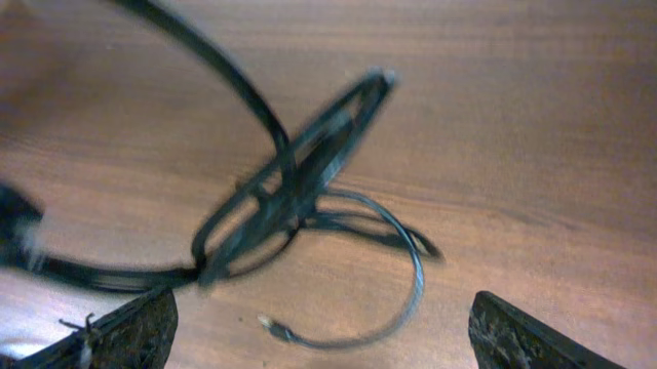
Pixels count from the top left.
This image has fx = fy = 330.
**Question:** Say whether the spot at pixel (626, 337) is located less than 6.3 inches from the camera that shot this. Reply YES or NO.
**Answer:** NO

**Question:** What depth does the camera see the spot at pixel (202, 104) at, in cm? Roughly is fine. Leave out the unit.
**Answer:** 59

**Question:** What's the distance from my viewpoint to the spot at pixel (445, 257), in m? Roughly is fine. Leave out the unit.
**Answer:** 0.42

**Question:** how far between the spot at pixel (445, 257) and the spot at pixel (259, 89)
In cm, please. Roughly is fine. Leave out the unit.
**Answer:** 41

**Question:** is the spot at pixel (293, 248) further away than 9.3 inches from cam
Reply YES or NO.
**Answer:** YES

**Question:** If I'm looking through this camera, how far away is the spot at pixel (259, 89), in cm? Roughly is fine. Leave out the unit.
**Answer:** 59

